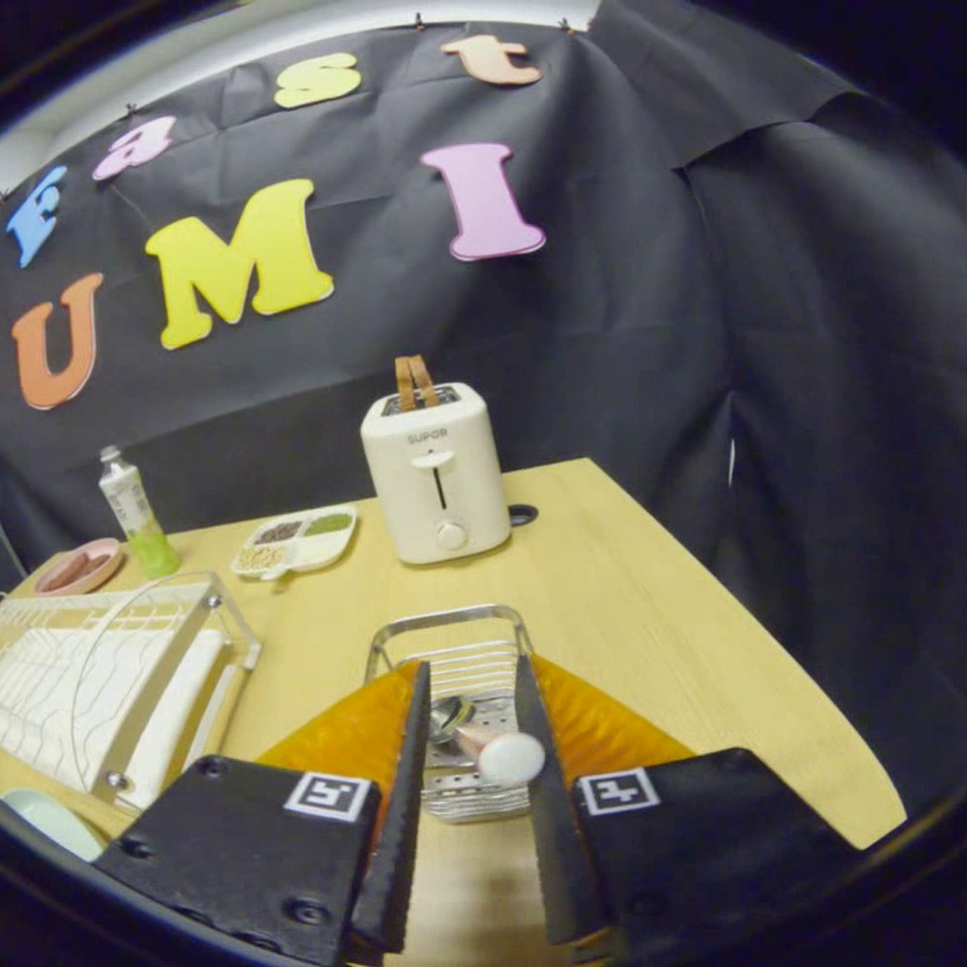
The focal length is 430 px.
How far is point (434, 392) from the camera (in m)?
0.432
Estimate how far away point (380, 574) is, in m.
0.420
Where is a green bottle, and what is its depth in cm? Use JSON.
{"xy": [121, 481], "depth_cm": 42.3}
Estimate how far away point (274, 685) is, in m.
0.277
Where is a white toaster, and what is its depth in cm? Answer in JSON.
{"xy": [433, 441], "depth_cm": 36.3}
